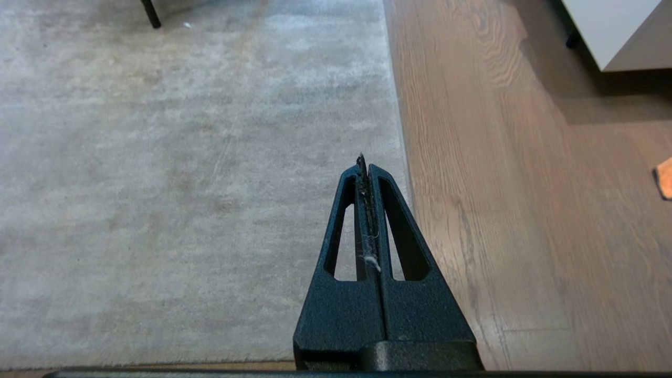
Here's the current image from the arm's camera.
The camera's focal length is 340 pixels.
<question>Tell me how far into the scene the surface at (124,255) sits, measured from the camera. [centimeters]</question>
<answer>76cm</answer>
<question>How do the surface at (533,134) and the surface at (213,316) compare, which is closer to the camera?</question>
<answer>the surface at (213,316)</answer>
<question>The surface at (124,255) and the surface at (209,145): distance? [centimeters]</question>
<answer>33cm</answer>
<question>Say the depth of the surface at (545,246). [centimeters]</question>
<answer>73cm</answer>
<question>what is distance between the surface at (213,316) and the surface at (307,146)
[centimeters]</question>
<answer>45cm</answer>
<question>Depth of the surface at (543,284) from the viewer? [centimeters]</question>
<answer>70cm</answer>
